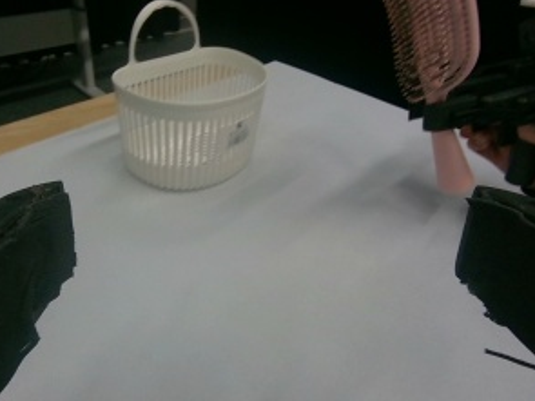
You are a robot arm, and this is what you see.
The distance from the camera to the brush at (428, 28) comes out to 277 mm.
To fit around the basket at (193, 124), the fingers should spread 147 mm.
